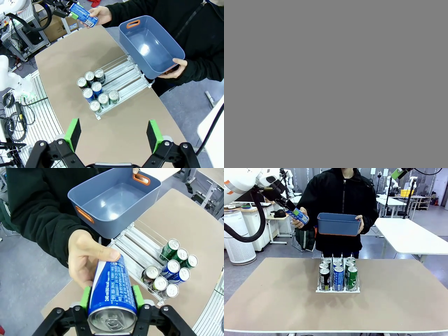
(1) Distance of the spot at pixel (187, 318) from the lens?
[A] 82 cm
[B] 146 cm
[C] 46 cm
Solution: [C]
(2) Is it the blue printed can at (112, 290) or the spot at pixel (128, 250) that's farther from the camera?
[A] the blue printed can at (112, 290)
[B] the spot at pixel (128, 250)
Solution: [B]
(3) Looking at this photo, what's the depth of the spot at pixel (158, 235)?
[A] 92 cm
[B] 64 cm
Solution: [B]
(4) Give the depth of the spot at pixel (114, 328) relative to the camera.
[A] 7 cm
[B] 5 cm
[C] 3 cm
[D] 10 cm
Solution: [D]
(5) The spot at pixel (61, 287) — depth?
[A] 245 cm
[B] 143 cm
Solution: [B]
